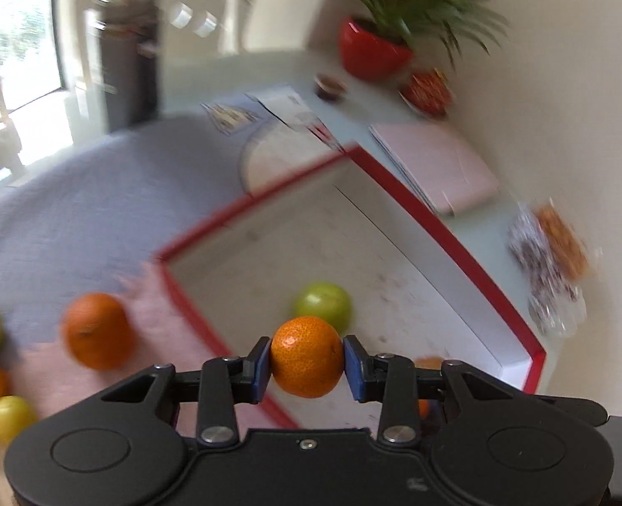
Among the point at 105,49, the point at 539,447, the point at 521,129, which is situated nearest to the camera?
the point at 539,447

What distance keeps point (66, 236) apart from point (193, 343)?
162 millimetres

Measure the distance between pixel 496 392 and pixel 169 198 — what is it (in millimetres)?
296

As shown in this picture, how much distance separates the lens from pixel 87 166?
0.841ft

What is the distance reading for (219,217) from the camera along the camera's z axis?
0.213 meters

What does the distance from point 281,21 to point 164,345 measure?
724 mm

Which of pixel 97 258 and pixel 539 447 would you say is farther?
pixel 97 258

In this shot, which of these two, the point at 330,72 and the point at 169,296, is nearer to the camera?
the point at 169,296

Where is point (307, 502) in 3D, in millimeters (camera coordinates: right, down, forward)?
(-1, 42, 40)

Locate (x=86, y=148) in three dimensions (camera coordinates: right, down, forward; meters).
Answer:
(-0.246, -0.119, 0.264)

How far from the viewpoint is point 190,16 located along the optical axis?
0.457m

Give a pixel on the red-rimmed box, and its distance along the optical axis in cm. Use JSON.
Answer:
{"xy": [452, 243], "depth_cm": 27.8}

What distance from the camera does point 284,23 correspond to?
0.584 meters

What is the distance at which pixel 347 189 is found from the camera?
1.114ft

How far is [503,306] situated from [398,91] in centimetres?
47.7

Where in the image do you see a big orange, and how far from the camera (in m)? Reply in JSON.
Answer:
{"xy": [96, 331], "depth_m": 0.164}

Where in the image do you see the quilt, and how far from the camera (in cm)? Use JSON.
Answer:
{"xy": [77, 210], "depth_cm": 23.8}

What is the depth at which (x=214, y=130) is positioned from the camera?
328 millimetres

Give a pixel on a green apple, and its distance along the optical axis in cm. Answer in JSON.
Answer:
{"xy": [322, 304], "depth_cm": 22.6}

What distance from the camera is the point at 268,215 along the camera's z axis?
27.3 cm

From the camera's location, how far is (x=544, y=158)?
0.468 meters
